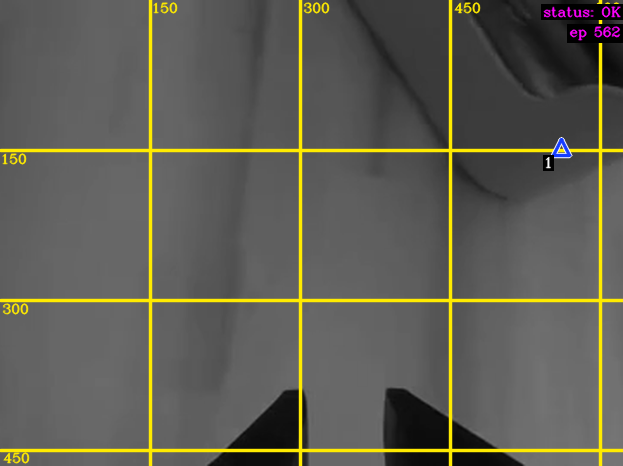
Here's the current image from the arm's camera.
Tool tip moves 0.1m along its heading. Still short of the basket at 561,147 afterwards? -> yes
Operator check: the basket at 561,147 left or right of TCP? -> right
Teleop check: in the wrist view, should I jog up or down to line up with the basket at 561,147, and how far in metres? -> 0.035m up
